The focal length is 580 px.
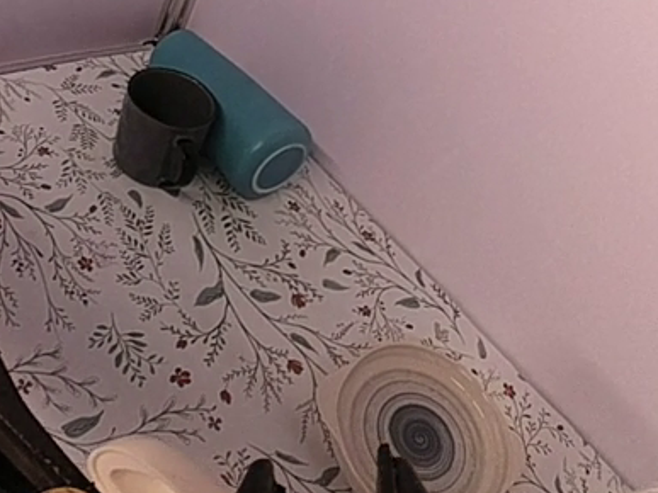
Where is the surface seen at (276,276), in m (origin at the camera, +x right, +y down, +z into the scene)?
(-0.051, 0.029, 0.563)

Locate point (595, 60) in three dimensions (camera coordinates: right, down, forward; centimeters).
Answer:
(24.7, -16.6, 47.6)

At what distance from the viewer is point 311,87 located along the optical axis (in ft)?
2.245

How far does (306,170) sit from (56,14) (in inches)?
14.79

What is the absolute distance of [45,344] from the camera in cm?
40.6

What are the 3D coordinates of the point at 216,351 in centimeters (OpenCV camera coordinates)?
(-9.4, 8.9, 48.0)

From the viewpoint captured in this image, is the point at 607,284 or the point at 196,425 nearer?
the point at 196,425

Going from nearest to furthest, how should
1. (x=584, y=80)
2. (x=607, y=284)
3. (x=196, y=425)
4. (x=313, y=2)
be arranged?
(x=196, y=425), (x=584, y=80), (x=607, y=284), (x=313, y=2)

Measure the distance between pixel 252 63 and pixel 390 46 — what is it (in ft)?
0.697

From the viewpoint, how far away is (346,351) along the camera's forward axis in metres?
0.544

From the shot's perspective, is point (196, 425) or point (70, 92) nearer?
point (196, 425)

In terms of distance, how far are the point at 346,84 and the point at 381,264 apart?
0.211m

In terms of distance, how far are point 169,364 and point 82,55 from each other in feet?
1.439

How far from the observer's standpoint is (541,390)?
2.063 ft

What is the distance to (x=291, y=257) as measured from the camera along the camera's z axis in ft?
1.935

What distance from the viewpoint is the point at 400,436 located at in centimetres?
49.5

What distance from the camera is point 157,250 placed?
51.5 centimetres

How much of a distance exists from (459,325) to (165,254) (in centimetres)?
33.1

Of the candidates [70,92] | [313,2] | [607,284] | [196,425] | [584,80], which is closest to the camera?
[196,425]

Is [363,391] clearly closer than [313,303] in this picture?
Yes

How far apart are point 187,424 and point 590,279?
0.408 metres

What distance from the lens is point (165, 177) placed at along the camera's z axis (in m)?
0.542

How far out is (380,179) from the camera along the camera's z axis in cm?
66.9
